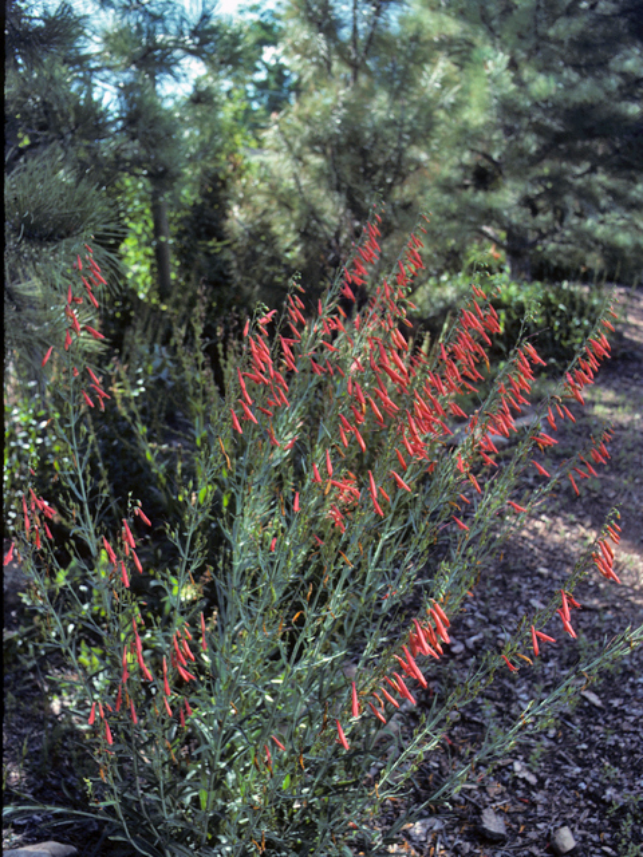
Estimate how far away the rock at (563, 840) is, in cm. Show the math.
Edges: (555, 829), (570, 851)
Real span ≈ 7.2 cm
Span in pixels = sqrt((570 - 555)^2 + (851 - 829)^2) = 27 px
Focal length ≈ 720 px
Depth = focal length * real span / span in pixels = 720 * 7.2 / 27 = 192.0 cm
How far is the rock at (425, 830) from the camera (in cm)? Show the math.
Edges: (412, 841), (438, 818)
Real span ≈ 10.1 cm
Span in pixels = sqrt((438 - 412)^2 + (841 - 818)^2) = 35 px
Depth = focal length * real span / span in pixels = 720 * 10.1 / 35 = 207.8 cm
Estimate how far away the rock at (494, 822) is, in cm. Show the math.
Edges: (491, 808), (491, 840)
Real span ≈ 9.5 cm
Span in pixels = 840 - 808 = 32 px
Depth = focal length * real span / span in pixels = 720 * 9.5 / 32 = 213.8 cm
